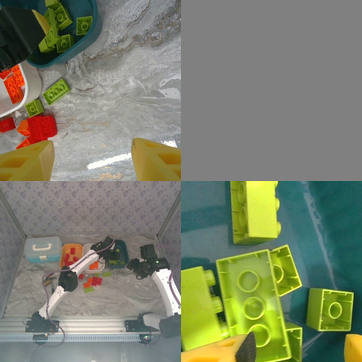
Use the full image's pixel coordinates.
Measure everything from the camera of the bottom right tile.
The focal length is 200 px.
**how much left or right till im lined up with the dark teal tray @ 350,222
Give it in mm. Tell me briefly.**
Estimate: 40 mm right.

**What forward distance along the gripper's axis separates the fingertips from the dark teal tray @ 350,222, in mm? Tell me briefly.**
Estimated 89 mm.

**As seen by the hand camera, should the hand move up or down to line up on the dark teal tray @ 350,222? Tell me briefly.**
Head up to aim at the dark teal tray @ 350,222.

